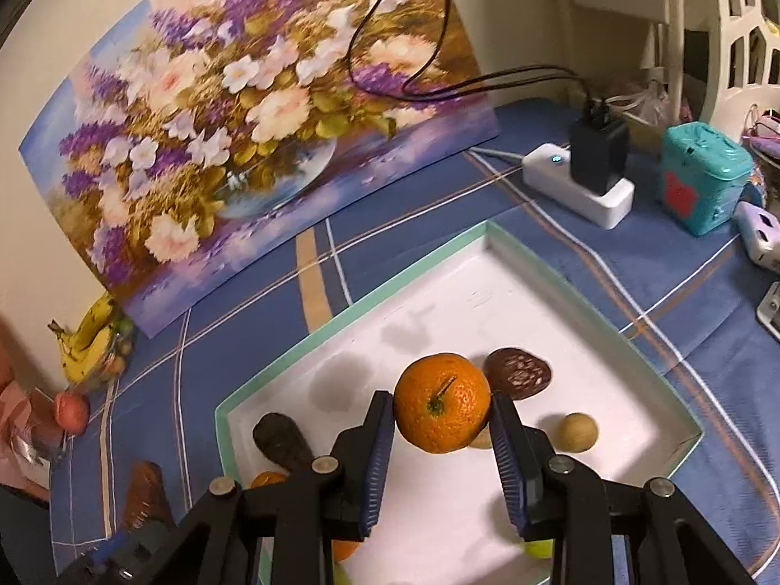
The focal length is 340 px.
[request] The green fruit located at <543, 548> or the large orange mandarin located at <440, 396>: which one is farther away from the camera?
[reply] green fruit
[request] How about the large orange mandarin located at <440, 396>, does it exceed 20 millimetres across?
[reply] yes
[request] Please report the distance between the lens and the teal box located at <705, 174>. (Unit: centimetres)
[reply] 21
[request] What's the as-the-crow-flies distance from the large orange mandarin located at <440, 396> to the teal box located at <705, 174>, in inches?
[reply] 11
